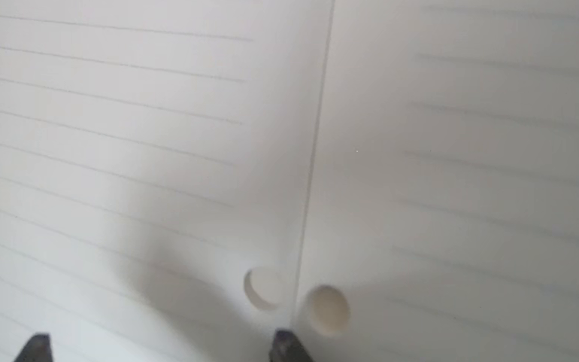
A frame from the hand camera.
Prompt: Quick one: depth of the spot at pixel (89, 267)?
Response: roughly 11.5 centimetres

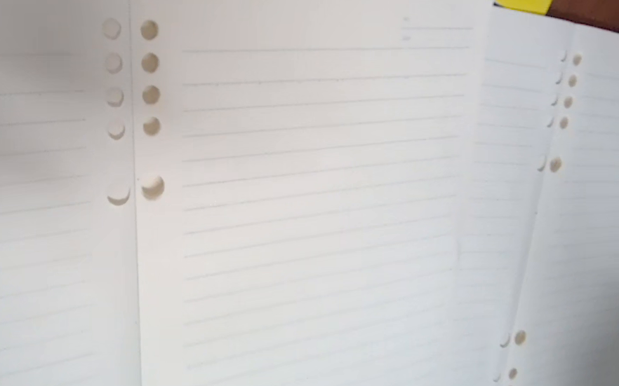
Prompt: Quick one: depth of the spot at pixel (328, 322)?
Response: roughly 21.3 centimetres

